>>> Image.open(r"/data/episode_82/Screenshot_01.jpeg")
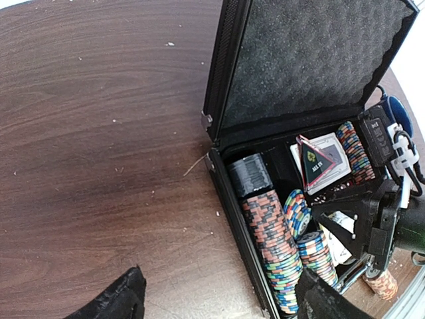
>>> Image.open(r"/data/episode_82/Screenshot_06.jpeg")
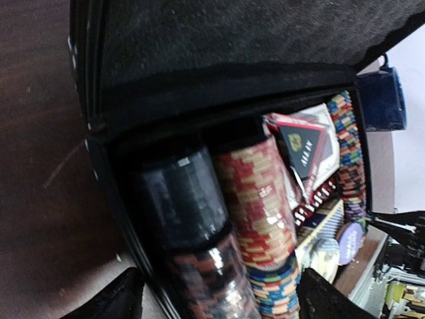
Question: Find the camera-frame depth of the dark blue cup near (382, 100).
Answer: 21.9 cm

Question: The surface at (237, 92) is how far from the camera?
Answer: 10.6 cm

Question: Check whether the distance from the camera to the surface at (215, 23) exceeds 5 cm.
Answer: Yes

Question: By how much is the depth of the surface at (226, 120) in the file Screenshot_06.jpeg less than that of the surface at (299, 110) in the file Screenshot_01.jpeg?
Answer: 15.6 cm

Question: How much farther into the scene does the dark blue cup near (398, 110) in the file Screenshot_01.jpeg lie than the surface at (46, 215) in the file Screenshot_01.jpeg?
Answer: 14.0 cm

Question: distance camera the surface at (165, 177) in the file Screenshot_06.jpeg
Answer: 8.5 cm

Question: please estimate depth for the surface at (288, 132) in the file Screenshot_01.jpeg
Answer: 24.9 cm

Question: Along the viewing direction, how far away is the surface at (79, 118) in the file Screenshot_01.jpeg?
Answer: 21.3 cm

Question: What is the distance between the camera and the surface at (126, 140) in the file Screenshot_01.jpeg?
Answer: 22.4 cm

